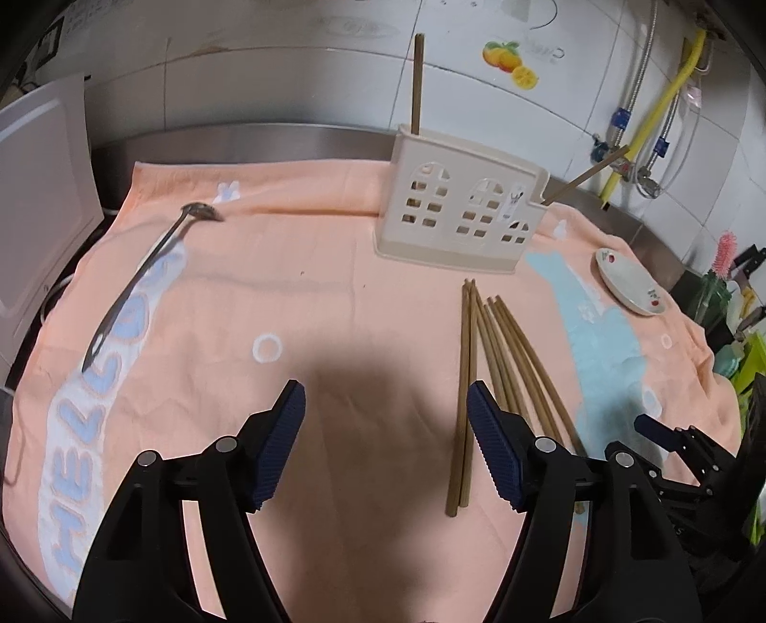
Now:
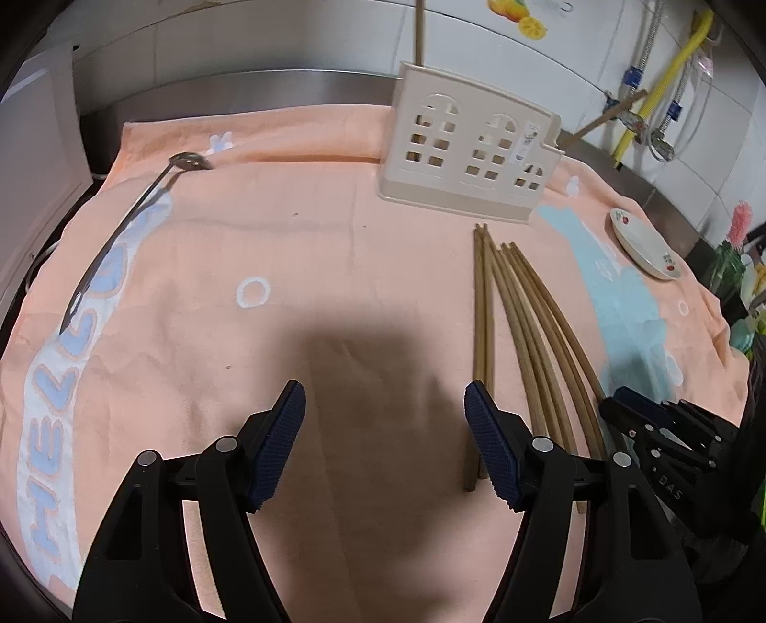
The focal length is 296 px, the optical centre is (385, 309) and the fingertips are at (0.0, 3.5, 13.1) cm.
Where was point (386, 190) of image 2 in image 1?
[383, 248]
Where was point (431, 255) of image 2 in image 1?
[423, 313]
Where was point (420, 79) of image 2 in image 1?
[416, 148]
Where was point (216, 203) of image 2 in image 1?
[228, 258]
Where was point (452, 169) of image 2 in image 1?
[444, 229]
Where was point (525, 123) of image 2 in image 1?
[512, 184]
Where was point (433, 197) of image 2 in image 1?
[426, 255]
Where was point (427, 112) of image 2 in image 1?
[421, 179]
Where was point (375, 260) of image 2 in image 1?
[373, 319]
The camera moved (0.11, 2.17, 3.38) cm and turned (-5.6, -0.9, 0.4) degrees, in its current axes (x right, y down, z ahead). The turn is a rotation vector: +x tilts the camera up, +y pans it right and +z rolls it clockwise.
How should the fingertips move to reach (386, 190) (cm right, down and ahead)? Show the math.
In image 1: (383, 248)
Lens distortion: too large to triangulate
Estimated depth ≈ 28.8 cm
Right of the camera ≈ 0.0 cm
Down from the camera ≈ -12.4 cm
From the fingertips = (right, down, depth) − fingertips = (0.0, -12.4, 28.8) − (0.0, 3.5, 13.1) = (0.0, -15.9, 15.7) cm
Between the fingers? no
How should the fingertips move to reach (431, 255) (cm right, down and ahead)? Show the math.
In image 1: (423, 313)
Lens distortion: small
Without the rotation = (423, 313) rotated by (5.6, 0.9, -0.4) degrees = (428, 284)
Disparity in y = 284 − 255 = 29 px
Pixels from centre = 284 − 309 = -25 px
Depth = (focal length × move down − pixels from centre × move ahead) ÷ disparity = (296 × 2.17 − (-25) × 3.38) ÷ 29 = (642.32 − (-84.5)) ÷ 29 = 726.82 ÷ 29 = 25.1 cm
Right of the camera ≈ 4.0 cm
Down from the camera ≈ -4.7 cm
From the fingertips = (right, down, depth) − fingertips = (4.0, -4.7, 25.1) − (0.0, 3.5, 13.1) = (4.0, -8.2, 12.0) cm
Between the fingers? no
